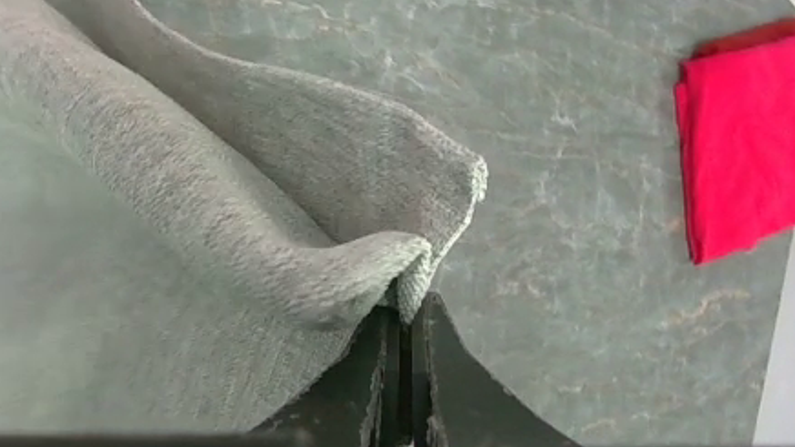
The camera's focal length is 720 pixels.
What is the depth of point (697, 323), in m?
0.779
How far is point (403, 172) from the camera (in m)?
0.157
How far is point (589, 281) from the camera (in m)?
0.658
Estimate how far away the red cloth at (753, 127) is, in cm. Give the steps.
Real size: about 22.8 cm
Endpoints: (745, 33), (763, 238)
Apparent size = sqrt((763 - 745)^2 + (238 - 33)^2) = 206 px
Distance = focal length * real size / apparent size = 720 * 22.8 / 206 = 79.7 cm
